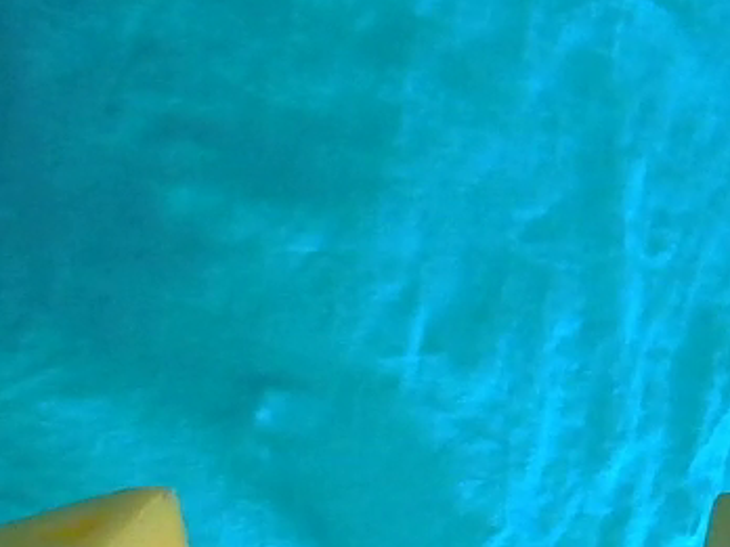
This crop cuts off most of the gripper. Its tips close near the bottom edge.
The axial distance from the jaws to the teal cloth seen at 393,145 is 12 cm.
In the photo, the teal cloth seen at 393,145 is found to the left of the gripper.
